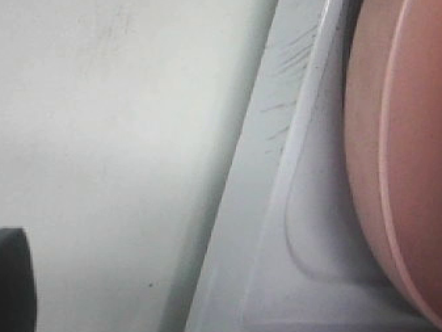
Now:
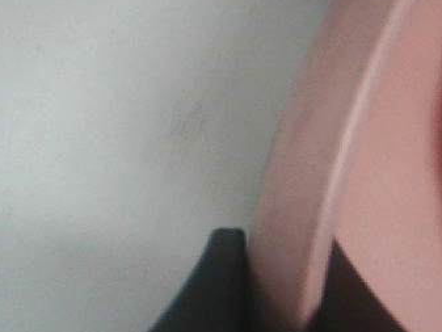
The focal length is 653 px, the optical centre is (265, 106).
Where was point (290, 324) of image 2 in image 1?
moved
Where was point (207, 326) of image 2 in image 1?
on the gripper
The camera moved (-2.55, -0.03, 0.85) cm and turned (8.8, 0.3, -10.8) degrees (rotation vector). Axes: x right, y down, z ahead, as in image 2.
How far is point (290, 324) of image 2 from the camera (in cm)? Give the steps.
In image 1: it moved, so can't triangulate
Estimated depth ≈ 8.7 cm
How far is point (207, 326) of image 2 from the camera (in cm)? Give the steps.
In image 1: it moves with the camera, so can't triangulate
Estimated depth ≈ 8.3 cm
